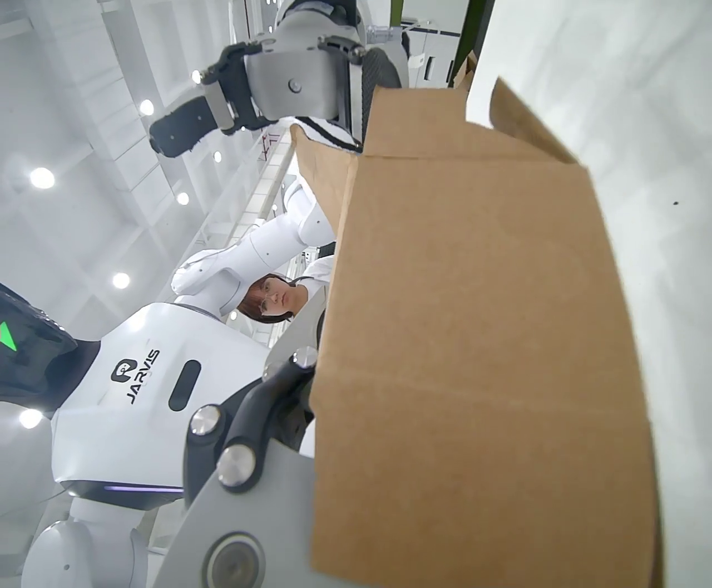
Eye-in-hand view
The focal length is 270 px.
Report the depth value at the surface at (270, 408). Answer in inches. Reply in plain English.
In camera coordinates, the surface at (270, 408) has a depth of 2.7 inches.
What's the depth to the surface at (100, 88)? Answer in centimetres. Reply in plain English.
The surface at (100, 88) lies at roughly 302.2 centimetres from the camera.
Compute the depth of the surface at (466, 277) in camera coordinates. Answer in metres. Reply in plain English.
The surface at (466, 277) sits 0.065 metres from the camera.
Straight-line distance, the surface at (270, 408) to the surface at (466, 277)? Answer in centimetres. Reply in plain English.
The Euclidean distance from the surface at (270, 408) to the surface at (466, 277) measures 6.0 centimetres.
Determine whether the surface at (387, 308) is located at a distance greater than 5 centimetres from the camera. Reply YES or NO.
YES
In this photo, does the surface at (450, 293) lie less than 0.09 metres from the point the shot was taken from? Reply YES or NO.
YES
